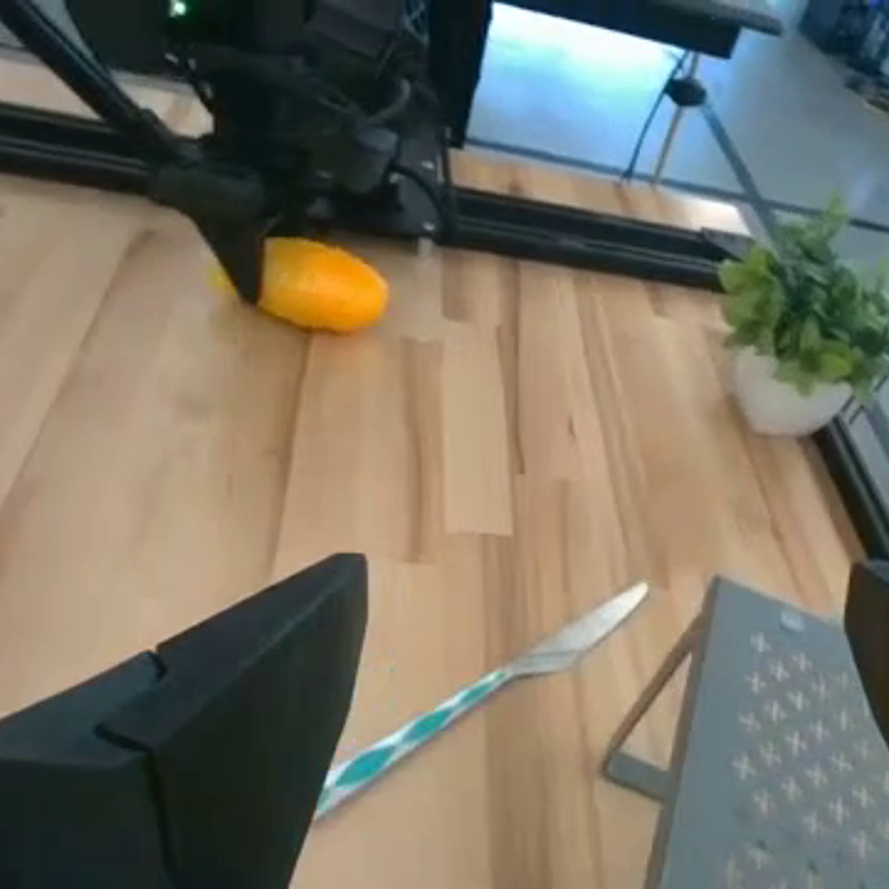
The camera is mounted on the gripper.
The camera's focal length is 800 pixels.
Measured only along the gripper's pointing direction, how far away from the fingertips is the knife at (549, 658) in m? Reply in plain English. To be level with the knife at (549, 658), the gripper must still advance 0.268 m.
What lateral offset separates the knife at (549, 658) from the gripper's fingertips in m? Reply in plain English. The side-to-side move that centers the gripper on the knife at (549, 658) is 0.010 m left.
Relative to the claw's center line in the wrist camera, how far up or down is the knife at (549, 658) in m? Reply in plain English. In the wrist view, the vertical jog that puts the tool tip in line with the knife at (549, 658) is 0.201 m down.
